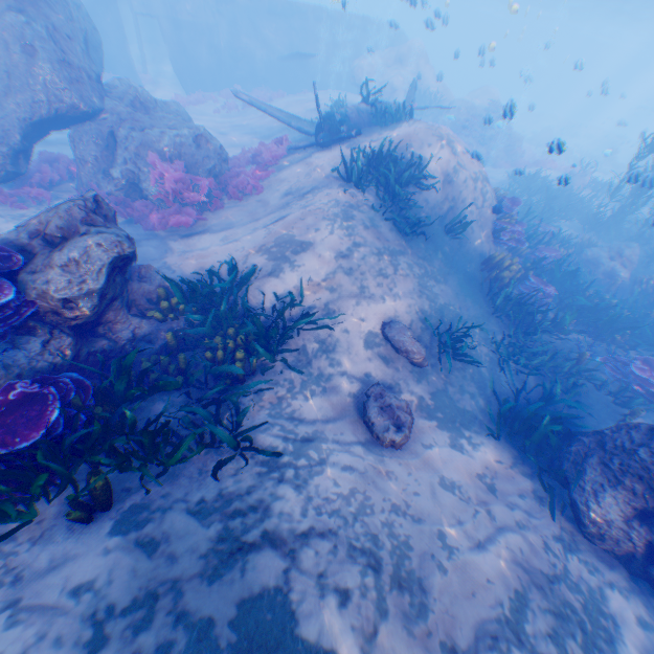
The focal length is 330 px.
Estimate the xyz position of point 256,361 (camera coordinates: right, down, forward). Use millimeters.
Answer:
(-1380, 678, 6603)

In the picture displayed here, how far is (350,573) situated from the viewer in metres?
3.73

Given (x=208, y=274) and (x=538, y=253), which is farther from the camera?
(x=538, y=253)

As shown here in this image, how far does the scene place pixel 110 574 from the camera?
10.9 feet

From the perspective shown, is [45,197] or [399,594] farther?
[45,197]

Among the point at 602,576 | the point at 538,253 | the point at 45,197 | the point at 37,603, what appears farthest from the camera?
the point at 538,253

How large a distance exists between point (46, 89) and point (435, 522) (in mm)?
14789

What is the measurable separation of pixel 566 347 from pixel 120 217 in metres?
14.4

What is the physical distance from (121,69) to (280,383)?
2836 centimetres

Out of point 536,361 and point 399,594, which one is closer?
point 399,594

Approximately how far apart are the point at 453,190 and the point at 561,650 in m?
10.9

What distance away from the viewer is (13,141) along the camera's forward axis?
374 inches

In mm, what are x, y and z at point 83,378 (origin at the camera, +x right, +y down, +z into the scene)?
(-3605, 756, 4959)

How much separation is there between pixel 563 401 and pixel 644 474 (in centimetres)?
241

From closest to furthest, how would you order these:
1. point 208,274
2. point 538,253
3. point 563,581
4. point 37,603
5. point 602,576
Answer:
point 37,603 → point 563,581 → point 602,576 → point 208,274 → point 538,253

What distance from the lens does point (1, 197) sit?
9.87 meters

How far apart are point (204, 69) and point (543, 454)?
31.9 meters

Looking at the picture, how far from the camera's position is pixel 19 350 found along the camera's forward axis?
469 cm

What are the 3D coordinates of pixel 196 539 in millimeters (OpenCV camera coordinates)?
(-1462, 2375, 3746)

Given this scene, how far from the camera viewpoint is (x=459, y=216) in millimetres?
10949

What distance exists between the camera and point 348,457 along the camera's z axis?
552 centimetres

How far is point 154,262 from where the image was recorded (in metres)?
9.20

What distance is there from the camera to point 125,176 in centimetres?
1047
